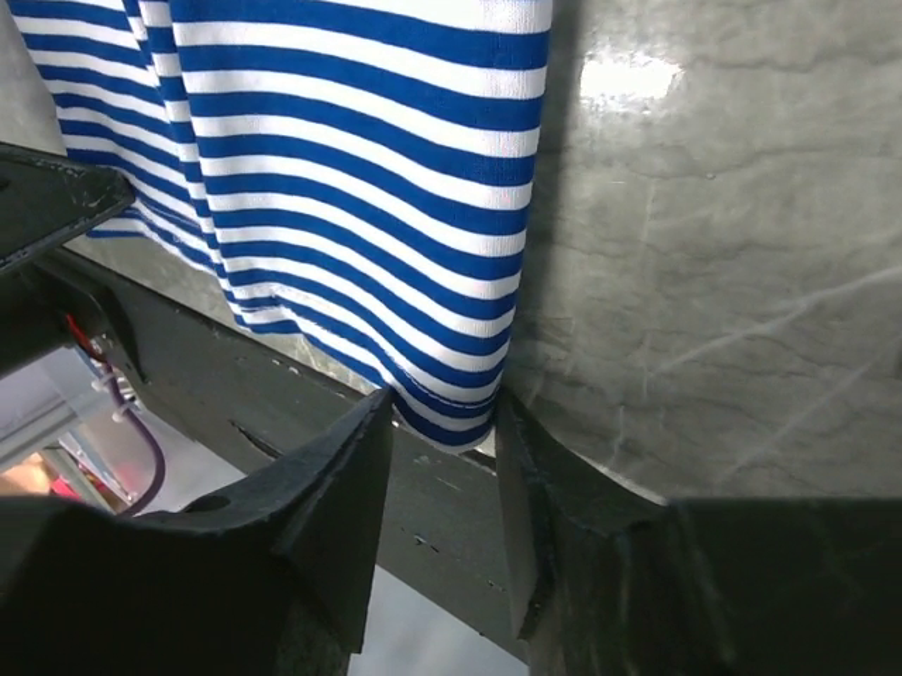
the striped cloth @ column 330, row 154 along-axis offset from the jaw tips: 1.0 in
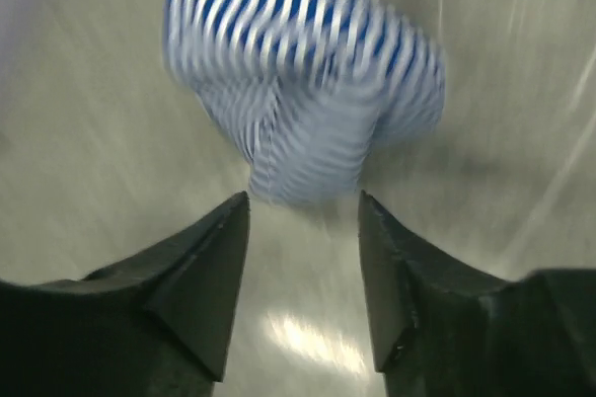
the striped cloth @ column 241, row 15 along-axis offset from the jaw tips: 2.8 in
